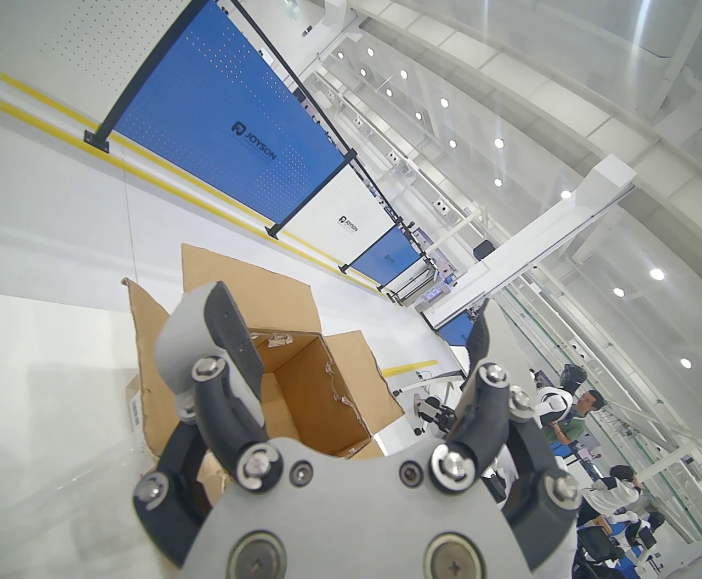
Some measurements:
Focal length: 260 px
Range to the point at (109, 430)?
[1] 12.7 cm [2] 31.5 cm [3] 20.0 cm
2
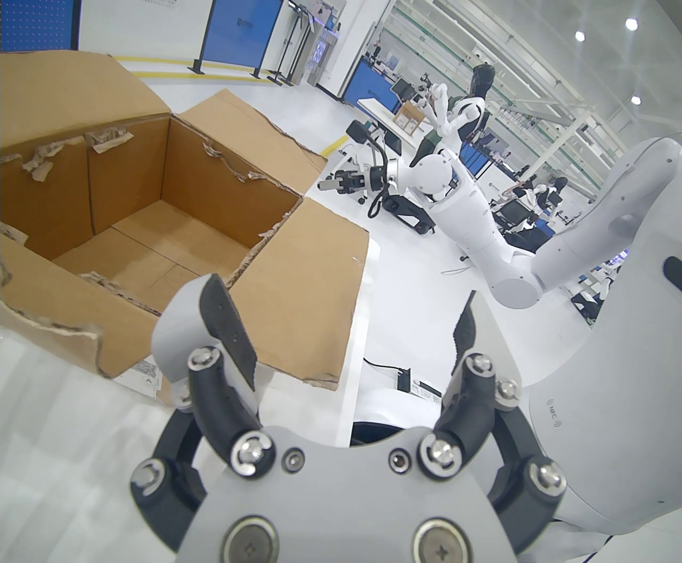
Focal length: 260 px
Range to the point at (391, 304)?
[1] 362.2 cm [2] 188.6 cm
2
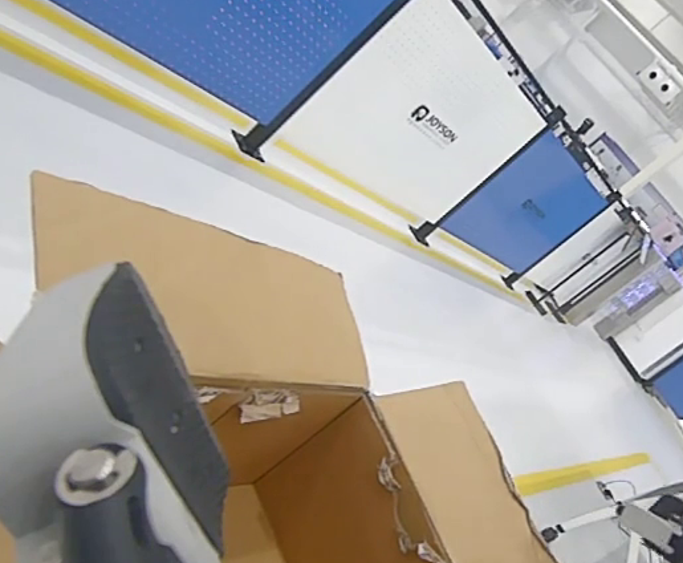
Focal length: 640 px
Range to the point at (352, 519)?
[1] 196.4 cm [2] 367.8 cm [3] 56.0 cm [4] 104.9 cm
3
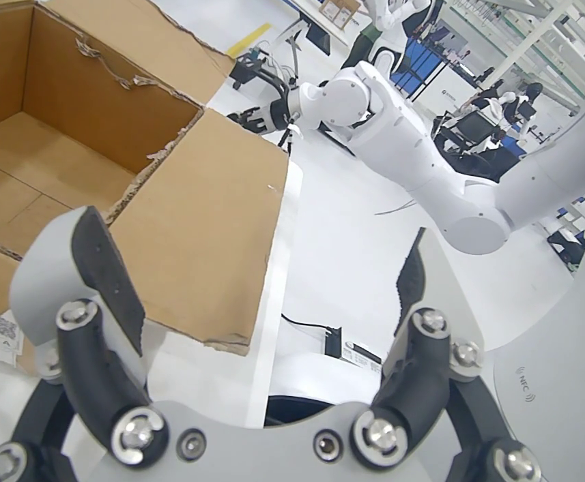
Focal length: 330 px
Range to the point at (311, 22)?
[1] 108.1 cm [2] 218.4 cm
2
